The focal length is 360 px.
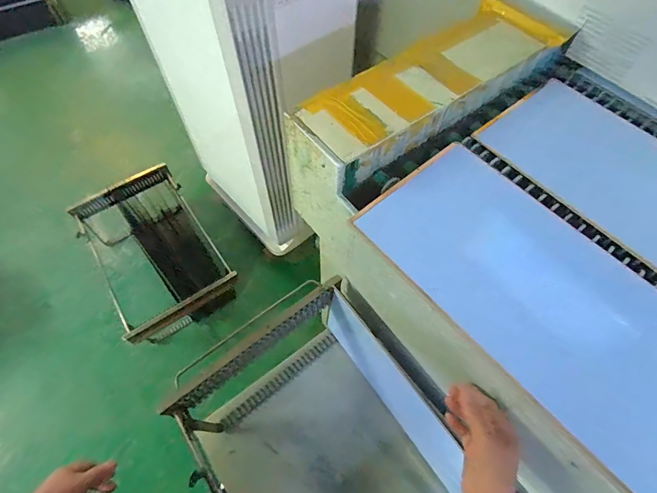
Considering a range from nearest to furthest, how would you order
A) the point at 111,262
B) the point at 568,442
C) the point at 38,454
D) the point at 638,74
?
the point at 568,442, the point at 638,74, the point at 38,454, the point at 111,262

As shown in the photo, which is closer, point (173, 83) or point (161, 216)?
point (173, 83)

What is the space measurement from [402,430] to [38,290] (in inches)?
65.60

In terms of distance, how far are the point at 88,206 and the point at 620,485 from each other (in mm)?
1789

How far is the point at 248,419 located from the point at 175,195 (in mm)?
1192

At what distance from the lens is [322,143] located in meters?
0.55

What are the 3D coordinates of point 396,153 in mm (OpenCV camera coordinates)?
(120, -164, 636)

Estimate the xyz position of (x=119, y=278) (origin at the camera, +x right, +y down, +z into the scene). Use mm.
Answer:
(-924, 139, 1604)

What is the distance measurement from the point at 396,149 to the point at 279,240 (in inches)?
37.88

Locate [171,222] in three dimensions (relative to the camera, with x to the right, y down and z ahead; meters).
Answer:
(-0.761, -0.118, 1.756)

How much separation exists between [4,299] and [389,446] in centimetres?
173.9

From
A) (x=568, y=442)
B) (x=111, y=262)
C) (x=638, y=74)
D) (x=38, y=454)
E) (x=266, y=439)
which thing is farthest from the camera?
(x=111, y=262)

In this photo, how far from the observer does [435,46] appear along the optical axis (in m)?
0.66

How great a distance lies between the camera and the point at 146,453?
1321 millimetres

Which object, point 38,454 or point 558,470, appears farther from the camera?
point 38,454

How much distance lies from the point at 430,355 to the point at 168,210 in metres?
1.49

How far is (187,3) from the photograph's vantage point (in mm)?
1289

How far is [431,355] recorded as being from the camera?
660 mm

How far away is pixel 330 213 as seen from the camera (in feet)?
2.14

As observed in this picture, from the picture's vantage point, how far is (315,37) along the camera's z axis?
88.1cm

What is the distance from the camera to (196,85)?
1.53 meters

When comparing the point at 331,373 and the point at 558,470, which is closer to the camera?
the point at 558,470

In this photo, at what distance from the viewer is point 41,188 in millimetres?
1878
